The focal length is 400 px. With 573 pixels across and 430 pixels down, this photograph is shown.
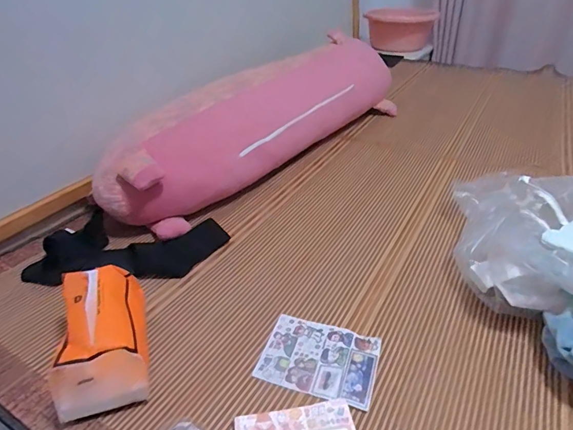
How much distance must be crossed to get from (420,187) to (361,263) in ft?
0.911

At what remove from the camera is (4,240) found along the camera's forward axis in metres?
0.671

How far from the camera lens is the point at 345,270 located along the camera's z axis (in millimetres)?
640

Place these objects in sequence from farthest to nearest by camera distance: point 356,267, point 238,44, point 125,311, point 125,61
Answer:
point 238,44, point 125,61, point 356,267, point 125,311

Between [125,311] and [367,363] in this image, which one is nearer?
[125,311]

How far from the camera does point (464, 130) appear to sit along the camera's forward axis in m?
1.073

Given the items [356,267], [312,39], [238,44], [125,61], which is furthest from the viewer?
[312,39]

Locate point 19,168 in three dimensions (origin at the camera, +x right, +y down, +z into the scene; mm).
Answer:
(-688, -118, 1025)

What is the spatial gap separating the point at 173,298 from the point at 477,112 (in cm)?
103.7

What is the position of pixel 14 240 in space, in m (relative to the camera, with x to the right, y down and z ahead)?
(-0.468, 0.044, 0.685)

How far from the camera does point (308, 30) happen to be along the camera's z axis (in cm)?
164.2

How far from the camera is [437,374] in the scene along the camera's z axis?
476 millimetres

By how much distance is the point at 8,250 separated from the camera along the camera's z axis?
2.222 feet

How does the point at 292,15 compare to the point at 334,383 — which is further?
the point at 292,15

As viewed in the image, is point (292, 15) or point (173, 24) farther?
point (292, 15)

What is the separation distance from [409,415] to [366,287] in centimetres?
20.2

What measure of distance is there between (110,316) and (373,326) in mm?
326

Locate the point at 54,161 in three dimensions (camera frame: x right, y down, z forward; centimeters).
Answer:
(-64.8, -15.0, 111.3)

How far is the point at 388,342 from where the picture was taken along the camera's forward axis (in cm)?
50.9

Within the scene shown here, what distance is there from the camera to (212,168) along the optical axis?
72.4 centimetres

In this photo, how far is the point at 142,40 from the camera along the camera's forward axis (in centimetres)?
109.5

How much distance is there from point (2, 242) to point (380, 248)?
63.8 cm

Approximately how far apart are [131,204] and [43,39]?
40.7 centimetres
